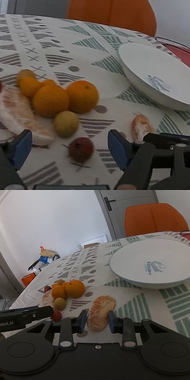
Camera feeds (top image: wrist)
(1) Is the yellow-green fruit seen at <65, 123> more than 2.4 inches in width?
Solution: No.
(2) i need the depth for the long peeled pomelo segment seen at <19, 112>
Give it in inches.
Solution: Roughly 7.6 inches.
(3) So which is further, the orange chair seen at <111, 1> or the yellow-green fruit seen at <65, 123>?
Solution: The orange chair.
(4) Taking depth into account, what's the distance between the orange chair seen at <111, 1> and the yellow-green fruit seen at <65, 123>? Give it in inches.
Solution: Roughly 31.3 inches.
